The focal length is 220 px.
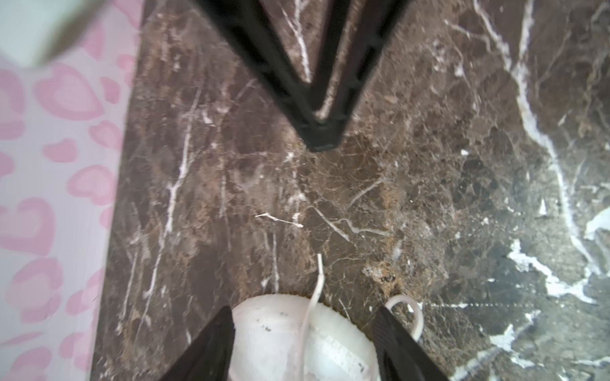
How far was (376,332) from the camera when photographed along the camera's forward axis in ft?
0.308

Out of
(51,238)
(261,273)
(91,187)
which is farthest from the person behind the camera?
(91,187)

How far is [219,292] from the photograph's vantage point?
0.247 metres

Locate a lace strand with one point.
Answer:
(321,279)

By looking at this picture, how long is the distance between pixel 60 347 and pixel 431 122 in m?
0.530

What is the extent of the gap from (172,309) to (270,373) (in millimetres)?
154

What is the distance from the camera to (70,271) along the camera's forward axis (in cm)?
31.7

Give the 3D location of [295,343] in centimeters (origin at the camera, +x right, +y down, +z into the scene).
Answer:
(-0.8, 11.4, 18.0)

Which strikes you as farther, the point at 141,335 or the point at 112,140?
the point at 112,140

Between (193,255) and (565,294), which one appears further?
(193,255)

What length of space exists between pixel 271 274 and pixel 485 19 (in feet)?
0.938

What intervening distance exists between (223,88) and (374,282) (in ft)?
0.886

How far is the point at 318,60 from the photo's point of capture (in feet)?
0.382

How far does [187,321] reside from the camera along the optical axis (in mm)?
257

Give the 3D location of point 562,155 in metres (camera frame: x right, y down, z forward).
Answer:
(0.182, -0.023, 0.162)

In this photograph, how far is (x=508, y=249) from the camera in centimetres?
16.5

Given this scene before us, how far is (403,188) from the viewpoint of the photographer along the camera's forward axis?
0.642 feet

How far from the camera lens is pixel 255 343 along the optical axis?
0.194 m
